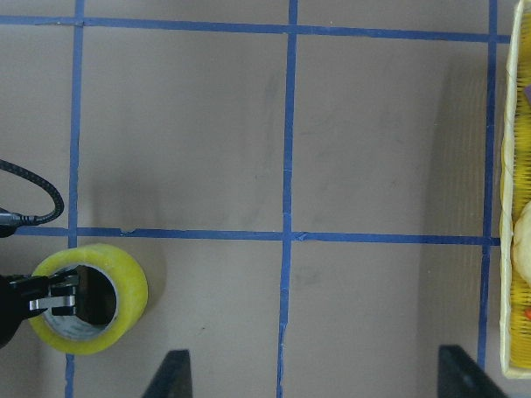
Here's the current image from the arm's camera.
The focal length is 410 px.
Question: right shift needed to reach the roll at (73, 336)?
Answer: No

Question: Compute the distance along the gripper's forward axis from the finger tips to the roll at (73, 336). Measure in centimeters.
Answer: 25.5 cm

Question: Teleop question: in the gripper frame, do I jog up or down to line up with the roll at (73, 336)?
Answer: Down

